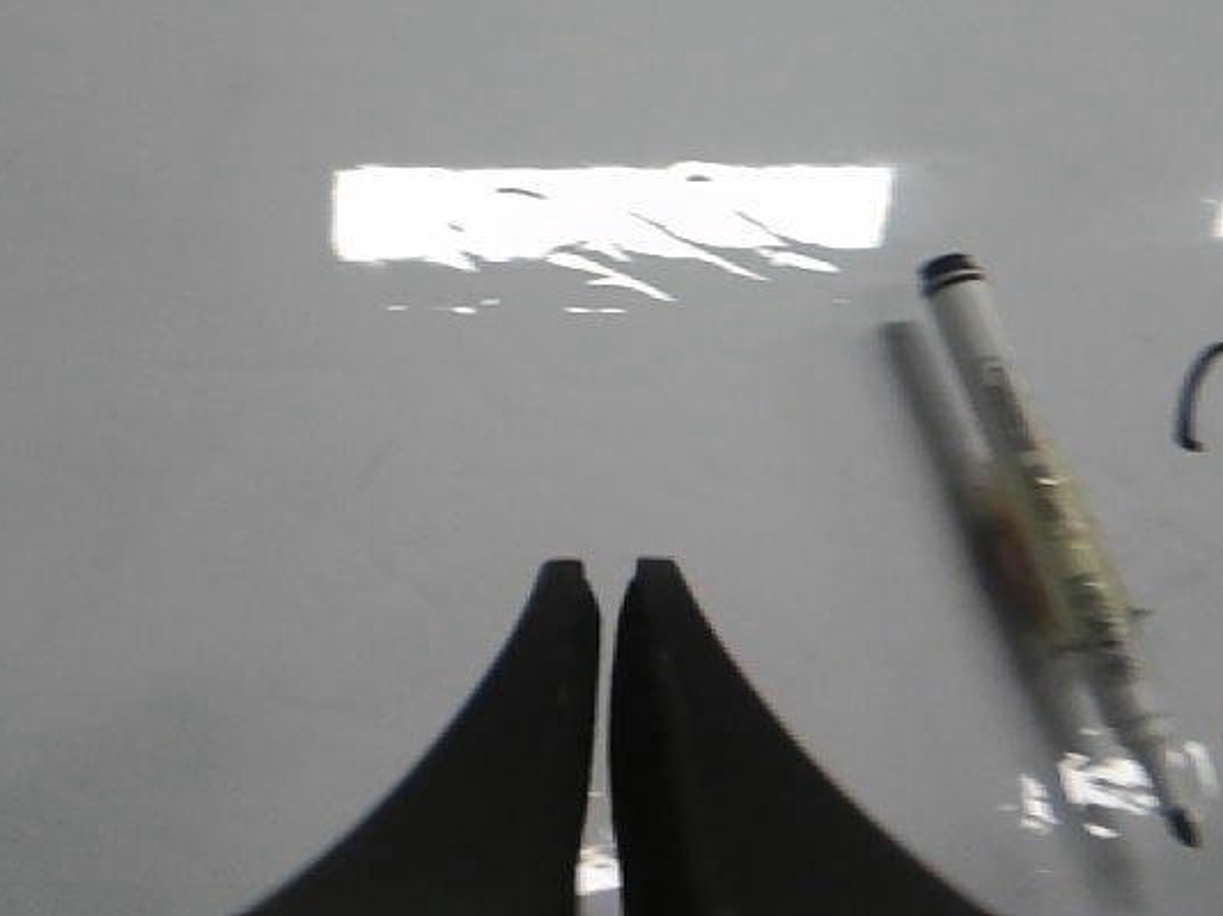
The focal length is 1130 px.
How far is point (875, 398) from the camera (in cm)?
28.7
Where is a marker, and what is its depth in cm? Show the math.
Position in the image: (1084, 616)
Endpoints: (1028, 567), (1101, 538)
Size in the image = √((1101 - 1028)² + (567 - 538)²) = 79 px
Actual size ≈ 1.8 cm
Distance from the camera = focal length · actual size / size in the image = 1130 · 1.8 / 79 = 25.7 cm
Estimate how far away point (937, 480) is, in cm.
28.2
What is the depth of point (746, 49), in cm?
31.8
